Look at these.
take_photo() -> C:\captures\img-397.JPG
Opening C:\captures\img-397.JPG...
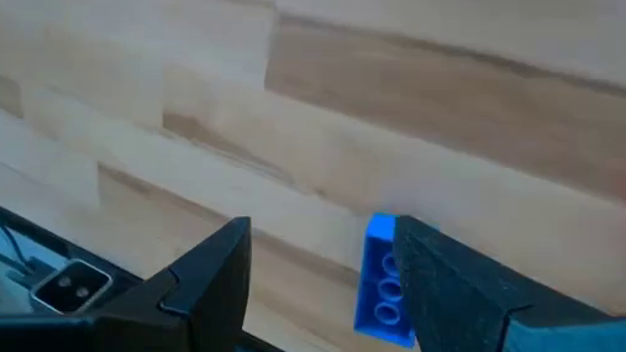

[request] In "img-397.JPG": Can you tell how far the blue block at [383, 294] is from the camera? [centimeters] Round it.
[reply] That's 21 centimetres.
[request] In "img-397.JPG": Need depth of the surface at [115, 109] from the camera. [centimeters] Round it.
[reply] It's 25 centimetres away.
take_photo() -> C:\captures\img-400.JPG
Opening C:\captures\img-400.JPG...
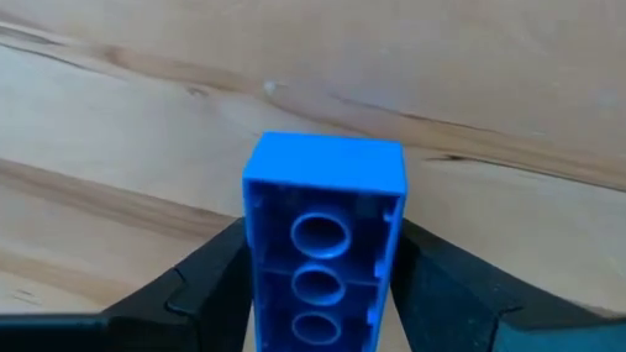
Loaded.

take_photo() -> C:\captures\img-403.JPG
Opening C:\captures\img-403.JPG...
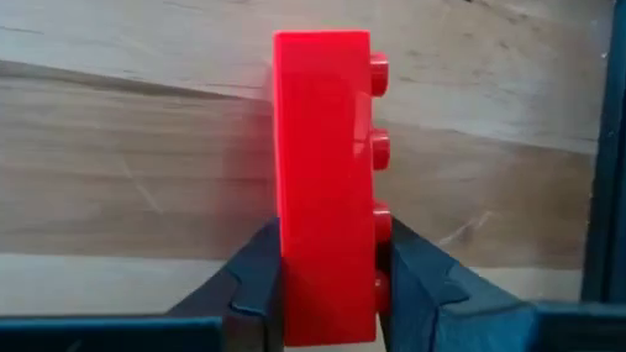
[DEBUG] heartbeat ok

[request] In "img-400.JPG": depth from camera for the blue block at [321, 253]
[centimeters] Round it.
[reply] The depth is 8 centimetres.
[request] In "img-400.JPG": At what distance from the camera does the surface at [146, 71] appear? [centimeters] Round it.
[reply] I'd estimate 9 centimetres.
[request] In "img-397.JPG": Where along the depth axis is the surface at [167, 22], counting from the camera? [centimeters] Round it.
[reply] Depth: 21 centimetres.
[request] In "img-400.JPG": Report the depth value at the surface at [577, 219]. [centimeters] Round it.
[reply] Approximately 10 centimetres.
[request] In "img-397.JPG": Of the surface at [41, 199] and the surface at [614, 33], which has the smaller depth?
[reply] The nearer one is the surface at [614, 33].
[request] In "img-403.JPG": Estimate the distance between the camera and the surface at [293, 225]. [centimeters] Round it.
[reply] Around 8 centimetres.
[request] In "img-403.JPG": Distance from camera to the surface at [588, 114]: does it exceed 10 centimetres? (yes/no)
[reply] Yes.
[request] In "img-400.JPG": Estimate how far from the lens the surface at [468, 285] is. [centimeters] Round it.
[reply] Roughly 7 centimetres from the viewpoint.
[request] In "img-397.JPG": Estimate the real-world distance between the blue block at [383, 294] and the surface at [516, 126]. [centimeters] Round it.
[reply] ~10 centimetres
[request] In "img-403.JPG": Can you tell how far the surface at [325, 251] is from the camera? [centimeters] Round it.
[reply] The surface at [325, 251] sits about 8 centimetres away.
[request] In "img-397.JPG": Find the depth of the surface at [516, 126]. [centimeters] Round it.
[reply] Somewhere near 18 centimetres.
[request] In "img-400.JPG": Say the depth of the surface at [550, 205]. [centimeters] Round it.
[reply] 10 centimetres, roughly.
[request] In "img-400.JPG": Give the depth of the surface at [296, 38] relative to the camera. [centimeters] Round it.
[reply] About 8 centimetres from the camera.
